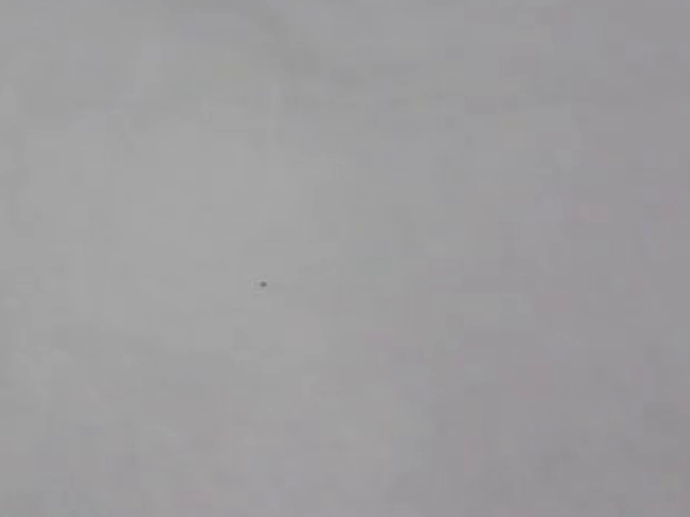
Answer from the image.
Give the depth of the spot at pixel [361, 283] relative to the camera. about 12.0 inches
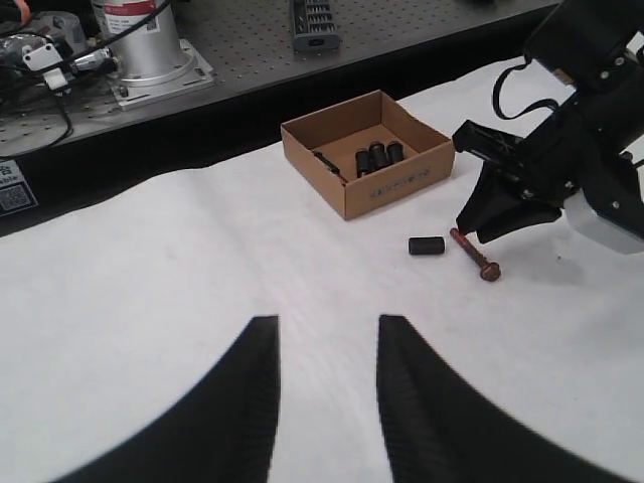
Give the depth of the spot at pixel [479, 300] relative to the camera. about 17.7 inches
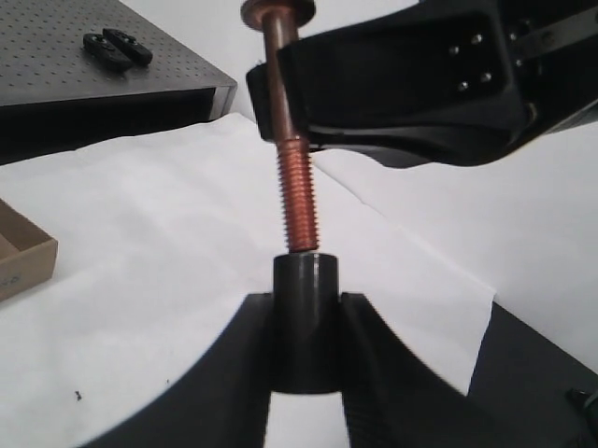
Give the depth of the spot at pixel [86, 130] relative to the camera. about 26.2 inches
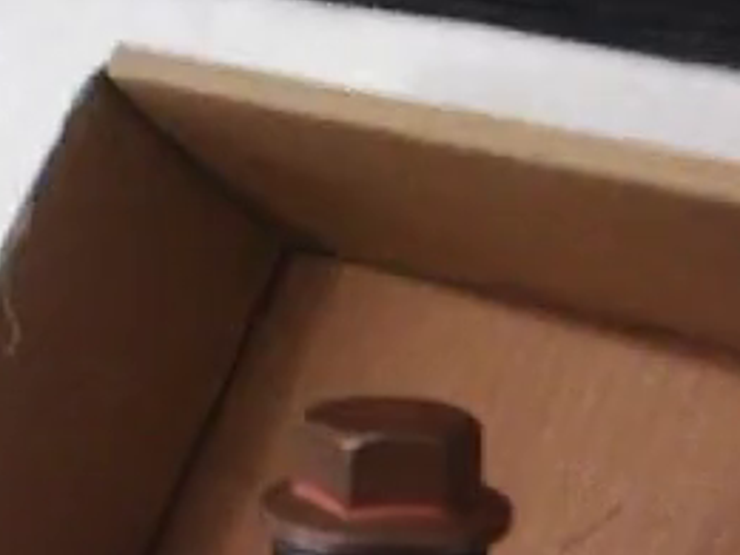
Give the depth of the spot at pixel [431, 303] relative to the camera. about 8.5 inches
